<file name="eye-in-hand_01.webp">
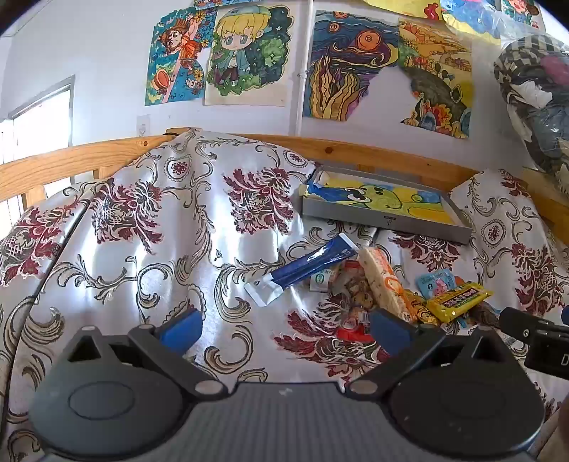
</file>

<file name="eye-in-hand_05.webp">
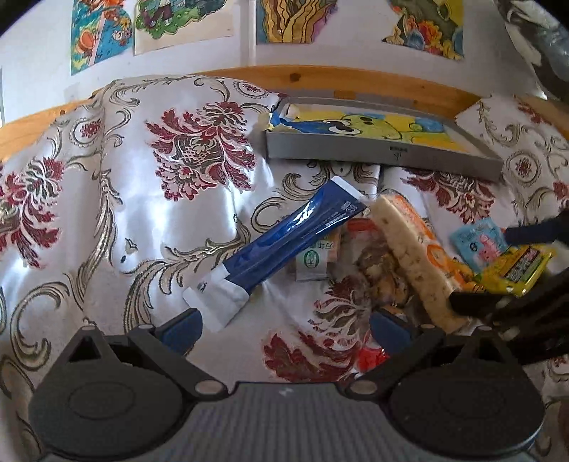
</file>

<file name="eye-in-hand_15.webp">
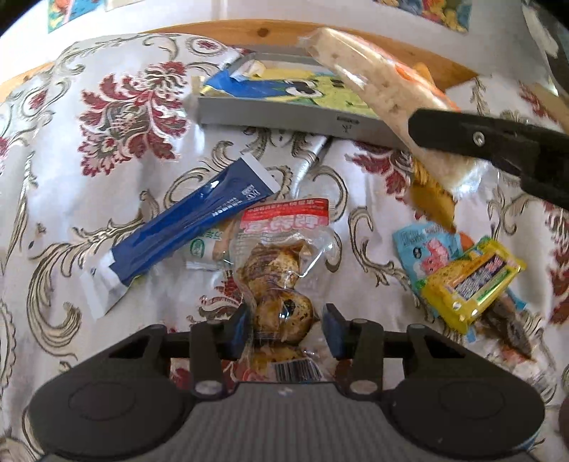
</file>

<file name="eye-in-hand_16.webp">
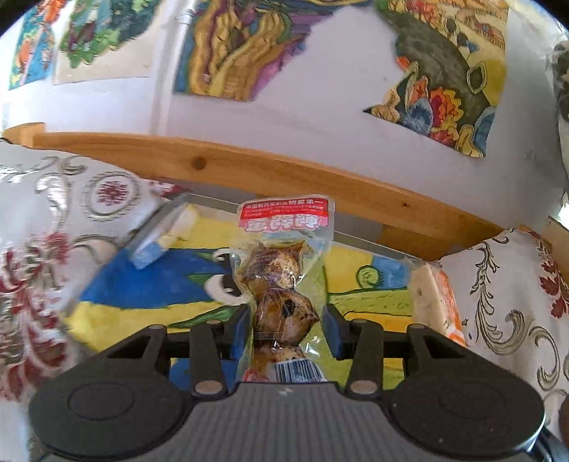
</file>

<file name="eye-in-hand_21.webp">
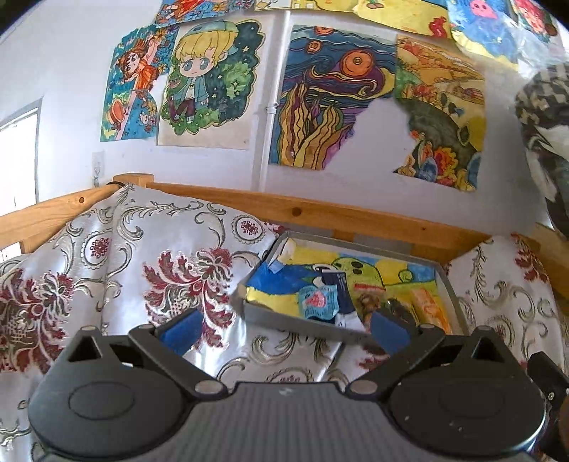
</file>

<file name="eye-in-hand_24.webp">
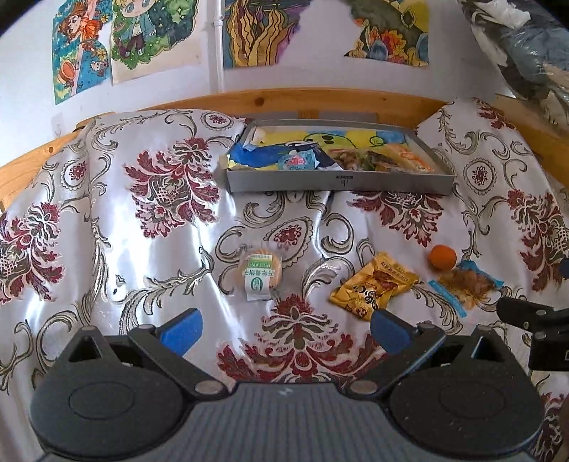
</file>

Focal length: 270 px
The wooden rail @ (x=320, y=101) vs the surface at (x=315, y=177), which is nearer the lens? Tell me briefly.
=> The surface at (x=315, y=177).
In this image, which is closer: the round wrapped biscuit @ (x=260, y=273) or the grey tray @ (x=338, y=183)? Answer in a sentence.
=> It's the round wrapped biscuit.
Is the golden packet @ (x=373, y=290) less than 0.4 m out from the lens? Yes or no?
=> yes
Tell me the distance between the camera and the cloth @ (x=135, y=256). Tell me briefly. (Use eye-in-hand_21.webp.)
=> 0.346 m or so.
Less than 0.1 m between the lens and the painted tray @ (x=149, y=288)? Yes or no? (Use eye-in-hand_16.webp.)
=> no
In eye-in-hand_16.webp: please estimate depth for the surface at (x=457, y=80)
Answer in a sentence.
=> The depth is 0.297 m.
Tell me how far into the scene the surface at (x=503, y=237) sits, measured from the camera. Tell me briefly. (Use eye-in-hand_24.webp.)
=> 0.279 m, roughly.
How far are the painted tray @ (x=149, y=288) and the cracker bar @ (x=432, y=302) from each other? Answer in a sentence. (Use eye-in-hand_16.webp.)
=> The distance is about 0.260 m.
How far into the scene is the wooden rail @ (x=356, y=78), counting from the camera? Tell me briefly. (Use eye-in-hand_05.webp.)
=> 0.456 m or so.
